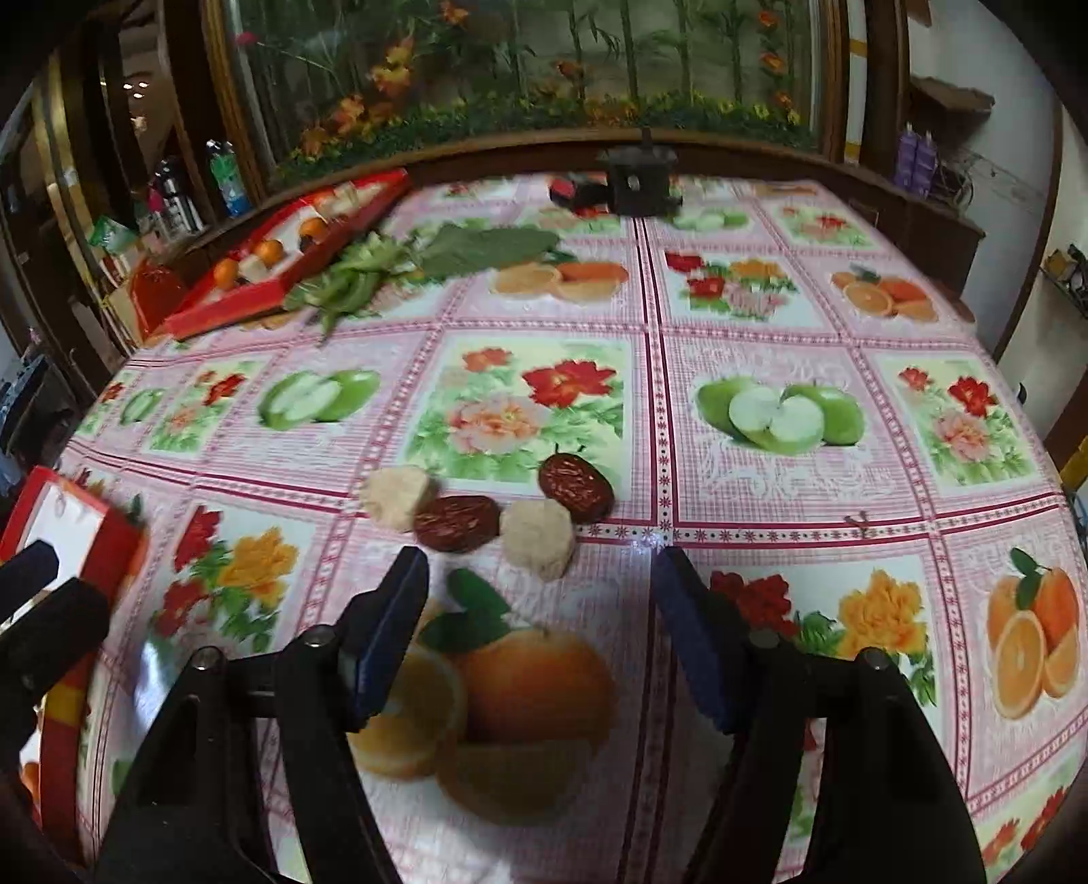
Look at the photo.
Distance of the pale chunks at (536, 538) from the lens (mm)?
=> 110 millimetres
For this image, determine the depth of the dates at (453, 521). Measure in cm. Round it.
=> 12 centimetres
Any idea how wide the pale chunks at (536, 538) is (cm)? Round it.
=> 2 centimetres
